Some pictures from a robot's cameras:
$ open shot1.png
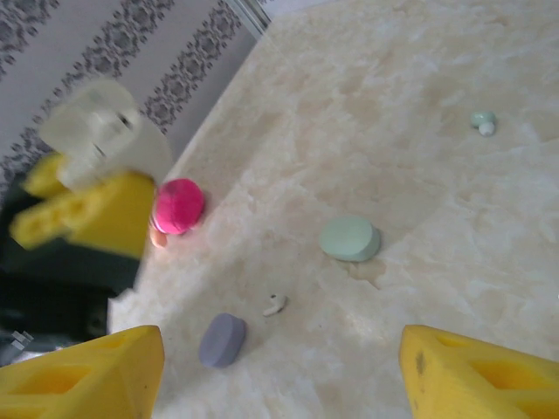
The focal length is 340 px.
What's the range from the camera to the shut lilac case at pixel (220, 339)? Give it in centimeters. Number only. 36.6
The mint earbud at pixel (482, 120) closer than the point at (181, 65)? Yes.
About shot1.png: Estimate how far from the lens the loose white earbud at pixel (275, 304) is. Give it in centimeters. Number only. 36.8
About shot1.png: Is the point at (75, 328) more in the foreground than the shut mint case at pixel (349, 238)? Yes.
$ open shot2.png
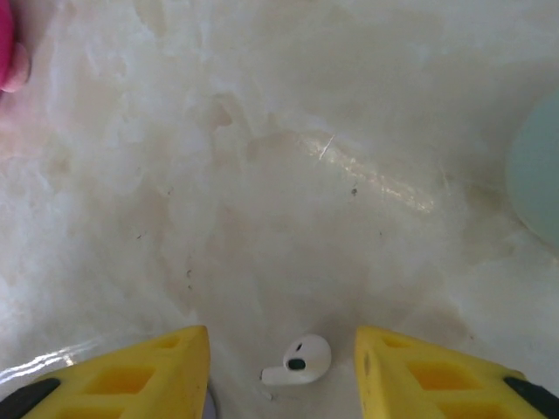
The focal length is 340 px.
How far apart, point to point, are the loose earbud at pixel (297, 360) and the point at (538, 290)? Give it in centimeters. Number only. 7.2
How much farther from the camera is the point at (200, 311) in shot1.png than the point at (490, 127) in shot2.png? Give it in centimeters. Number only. 35.4
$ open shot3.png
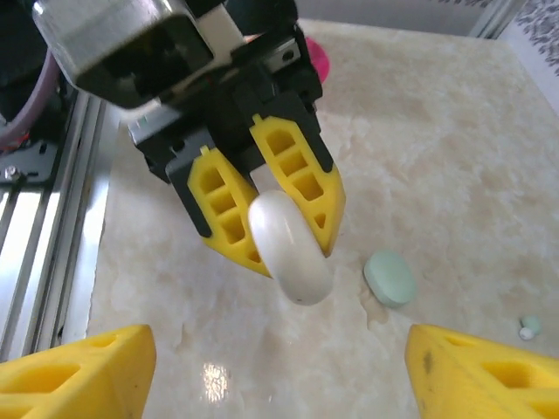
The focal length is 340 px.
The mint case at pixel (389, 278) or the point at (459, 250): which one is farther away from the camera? point at (459, 250)
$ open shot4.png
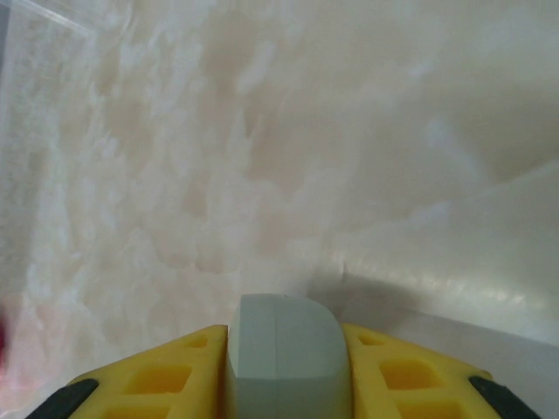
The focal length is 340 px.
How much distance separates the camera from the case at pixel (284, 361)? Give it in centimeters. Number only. 7.2
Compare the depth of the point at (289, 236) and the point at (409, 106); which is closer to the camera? point at (409, 106)
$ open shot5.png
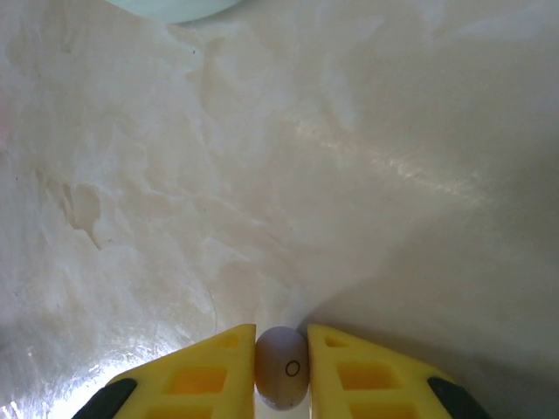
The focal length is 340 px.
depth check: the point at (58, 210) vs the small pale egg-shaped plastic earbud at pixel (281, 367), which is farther point at (58, 210)
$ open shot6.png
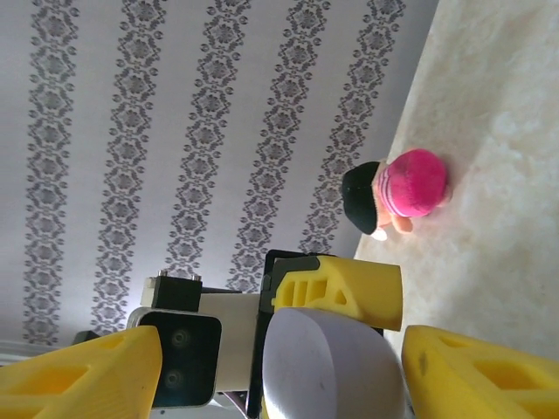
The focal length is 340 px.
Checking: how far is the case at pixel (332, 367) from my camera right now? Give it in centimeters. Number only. 8.6
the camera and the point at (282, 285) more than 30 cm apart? No.
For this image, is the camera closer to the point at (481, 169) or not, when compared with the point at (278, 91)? Yes.
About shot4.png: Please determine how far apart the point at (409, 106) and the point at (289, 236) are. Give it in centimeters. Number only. 6.0
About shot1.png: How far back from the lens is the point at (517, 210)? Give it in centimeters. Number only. 27.2
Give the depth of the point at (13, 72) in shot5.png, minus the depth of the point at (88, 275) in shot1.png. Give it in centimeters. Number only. 4.7
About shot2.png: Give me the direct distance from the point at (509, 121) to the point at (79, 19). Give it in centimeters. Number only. 20.4
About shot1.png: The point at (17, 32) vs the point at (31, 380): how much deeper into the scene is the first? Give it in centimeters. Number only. 48.7
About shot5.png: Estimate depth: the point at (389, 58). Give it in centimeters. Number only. 7.6
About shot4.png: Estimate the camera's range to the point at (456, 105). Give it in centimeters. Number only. 9.6
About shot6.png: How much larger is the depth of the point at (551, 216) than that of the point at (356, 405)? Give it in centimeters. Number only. 21.4
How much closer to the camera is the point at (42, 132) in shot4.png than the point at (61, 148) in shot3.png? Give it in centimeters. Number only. 5.6
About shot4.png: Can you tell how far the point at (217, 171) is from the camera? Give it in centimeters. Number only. 15.9
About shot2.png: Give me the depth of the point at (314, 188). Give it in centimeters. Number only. 11.8
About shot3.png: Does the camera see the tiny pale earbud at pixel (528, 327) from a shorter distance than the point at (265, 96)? No.
